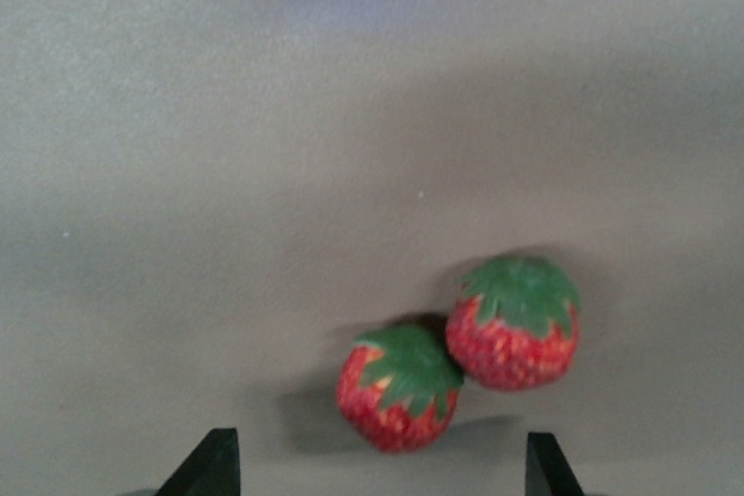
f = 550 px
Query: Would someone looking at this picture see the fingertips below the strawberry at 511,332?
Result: yes
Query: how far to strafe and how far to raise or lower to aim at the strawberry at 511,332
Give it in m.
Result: 0.031 meters to the right; 0.045 meters up
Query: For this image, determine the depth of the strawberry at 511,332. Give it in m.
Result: 0.125 meters
